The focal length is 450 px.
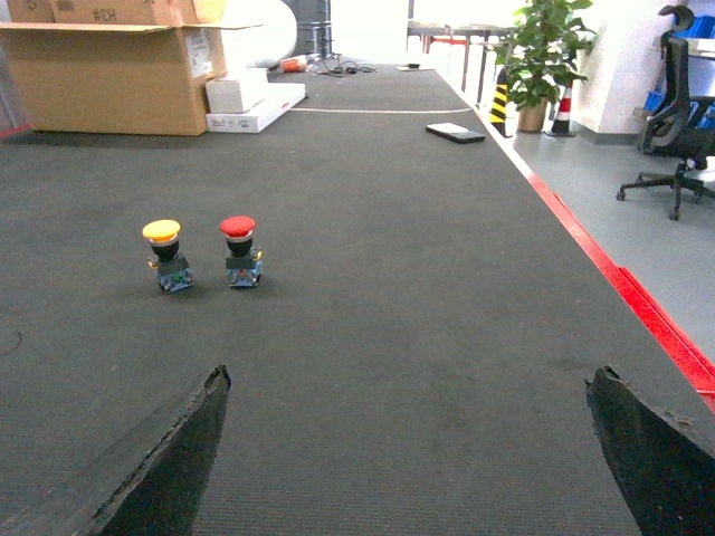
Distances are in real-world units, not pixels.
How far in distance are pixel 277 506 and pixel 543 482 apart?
0.619ft

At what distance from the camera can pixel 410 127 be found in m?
1.25

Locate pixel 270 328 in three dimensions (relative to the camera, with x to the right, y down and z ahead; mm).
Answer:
(-98, 54, 470)

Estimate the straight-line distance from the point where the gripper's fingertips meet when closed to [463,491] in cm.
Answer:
25.7

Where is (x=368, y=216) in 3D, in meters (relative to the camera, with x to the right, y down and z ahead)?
(0.005, -0.100, 0.734)

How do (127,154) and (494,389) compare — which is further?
(127,154)

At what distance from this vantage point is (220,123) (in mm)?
1181

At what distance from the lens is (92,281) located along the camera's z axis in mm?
546

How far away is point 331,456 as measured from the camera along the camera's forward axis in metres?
0.34

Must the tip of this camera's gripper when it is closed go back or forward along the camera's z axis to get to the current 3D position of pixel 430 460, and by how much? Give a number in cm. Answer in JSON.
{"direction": "forward", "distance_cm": 23.5}

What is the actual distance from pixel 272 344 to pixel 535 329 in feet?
0.90

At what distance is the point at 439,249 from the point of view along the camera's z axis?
63.6 centimetres

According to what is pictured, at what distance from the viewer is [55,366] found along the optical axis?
418 millimetres

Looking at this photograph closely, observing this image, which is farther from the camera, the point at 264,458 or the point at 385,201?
the point at 385,201

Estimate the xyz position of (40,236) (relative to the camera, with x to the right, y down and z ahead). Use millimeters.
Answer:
(-477, -61, 660)

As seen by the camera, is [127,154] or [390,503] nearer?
[390,503]

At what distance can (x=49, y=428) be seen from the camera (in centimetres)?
35.9

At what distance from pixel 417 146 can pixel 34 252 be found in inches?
31.60

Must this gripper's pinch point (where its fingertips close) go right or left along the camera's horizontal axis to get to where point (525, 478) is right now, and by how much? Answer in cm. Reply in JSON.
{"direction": "right", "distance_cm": 10.7}

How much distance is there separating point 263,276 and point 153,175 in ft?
1.61

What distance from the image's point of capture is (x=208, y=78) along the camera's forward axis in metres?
1.18

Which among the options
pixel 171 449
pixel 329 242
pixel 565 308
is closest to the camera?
pixel 171 449

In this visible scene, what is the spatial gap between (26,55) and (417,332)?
122.2cm

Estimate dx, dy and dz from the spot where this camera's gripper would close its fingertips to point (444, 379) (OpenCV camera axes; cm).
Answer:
(6.3, 7.0, 30.8)

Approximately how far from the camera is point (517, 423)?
0.37 meters

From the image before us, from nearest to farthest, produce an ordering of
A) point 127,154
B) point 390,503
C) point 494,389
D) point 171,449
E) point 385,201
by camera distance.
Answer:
1. point 171,449
2. point 390,503
3. point 494,389
4. point 385,201
5. point 127,154

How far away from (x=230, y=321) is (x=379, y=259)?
0.22 m
